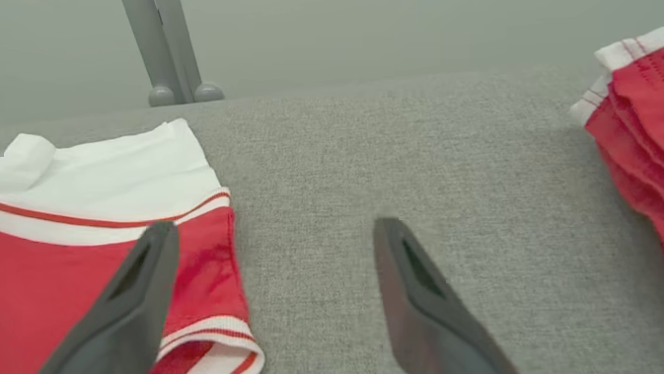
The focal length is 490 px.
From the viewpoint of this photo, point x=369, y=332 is 7.2 inches away.
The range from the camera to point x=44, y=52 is 24.5 inches.
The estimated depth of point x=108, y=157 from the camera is 11.1 inches.
